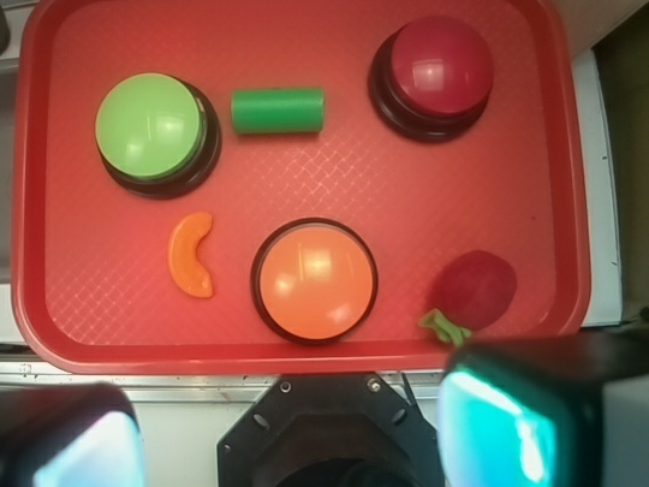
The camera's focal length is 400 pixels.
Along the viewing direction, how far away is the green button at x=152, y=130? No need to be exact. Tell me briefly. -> About 25 cm from the camera.
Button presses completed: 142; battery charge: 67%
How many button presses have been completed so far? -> 142 presses
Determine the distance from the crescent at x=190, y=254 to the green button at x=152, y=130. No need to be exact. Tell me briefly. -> Straight line: 9 cm.
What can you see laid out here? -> Three dome buttons, a green cylinder, an orange crescent, a toy vegetable and a tray
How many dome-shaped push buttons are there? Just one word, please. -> Three
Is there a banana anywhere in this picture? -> No, there's no banana.
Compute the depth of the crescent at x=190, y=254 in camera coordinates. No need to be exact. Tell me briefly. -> About 27 cm.
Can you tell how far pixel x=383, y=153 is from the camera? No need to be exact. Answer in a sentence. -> It's about 30 cm away.
